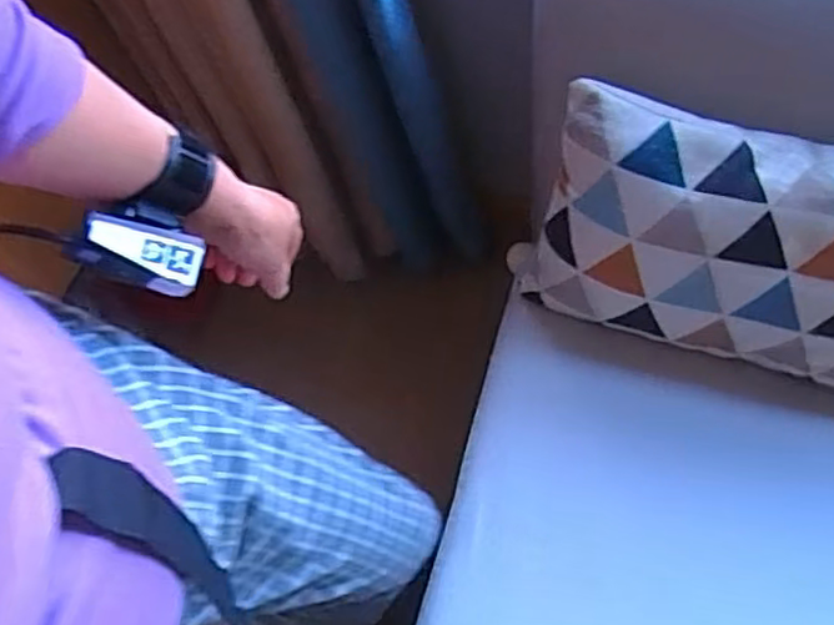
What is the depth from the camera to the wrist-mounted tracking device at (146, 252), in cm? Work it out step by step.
Edges: (81, 227), (204, 267)
Actual size parallel to the image plane ~ 7.3 cm
Apparent size = sqrt((204 - 81)**2 + (267 - 227)**2) = 129 px
Focal length ~ 810 px
Depth = focal length * actual size / apparent size = 810 * 7.3 / 129 = 45.8 cm
